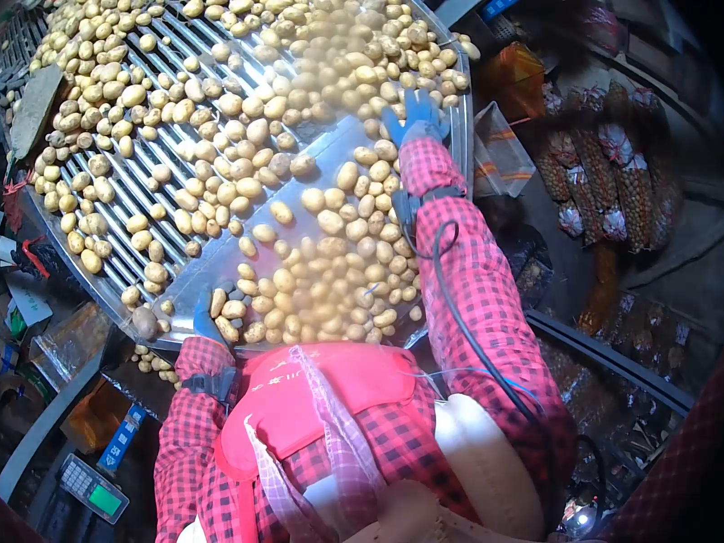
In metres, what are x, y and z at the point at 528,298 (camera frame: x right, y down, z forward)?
(0.990, 0.159, 1.440)

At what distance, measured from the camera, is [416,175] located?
431 mm

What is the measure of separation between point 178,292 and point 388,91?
23.68 inches

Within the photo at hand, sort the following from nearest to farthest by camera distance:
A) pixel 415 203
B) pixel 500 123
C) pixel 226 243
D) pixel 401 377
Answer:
pixel 401 377, pixel 415 203, pixel 226 243, pixel 500 123

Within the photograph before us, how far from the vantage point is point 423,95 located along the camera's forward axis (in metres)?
0.489

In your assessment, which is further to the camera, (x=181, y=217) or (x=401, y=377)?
(x=181, y=217)

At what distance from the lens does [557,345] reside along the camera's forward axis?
5.030 ft

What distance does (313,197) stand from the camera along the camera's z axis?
1.638 ft

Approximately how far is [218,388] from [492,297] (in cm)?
43.1

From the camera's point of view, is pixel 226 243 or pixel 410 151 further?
pixel 226 243

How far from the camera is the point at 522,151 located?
81.9cm

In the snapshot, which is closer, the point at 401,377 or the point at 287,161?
the point at 401,377

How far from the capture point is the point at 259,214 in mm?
513

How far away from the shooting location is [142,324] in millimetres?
425

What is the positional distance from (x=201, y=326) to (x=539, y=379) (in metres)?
0.515

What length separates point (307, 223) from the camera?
1.787 feet

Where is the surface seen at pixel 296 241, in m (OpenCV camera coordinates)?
(-0.129, -0.059, 0.537)

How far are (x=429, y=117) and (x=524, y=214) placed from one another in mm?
1379

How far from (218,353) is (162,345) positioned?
0.160 metres

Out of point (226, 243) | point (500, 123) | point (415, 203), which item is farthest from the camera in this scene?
point (500, 123)

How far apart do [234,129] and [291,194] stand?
17.1 cm

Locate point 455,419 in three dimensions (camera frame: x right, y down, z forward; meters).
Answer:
(0.085, 0.129, 0.212)

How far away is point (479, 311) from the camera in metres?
0.274
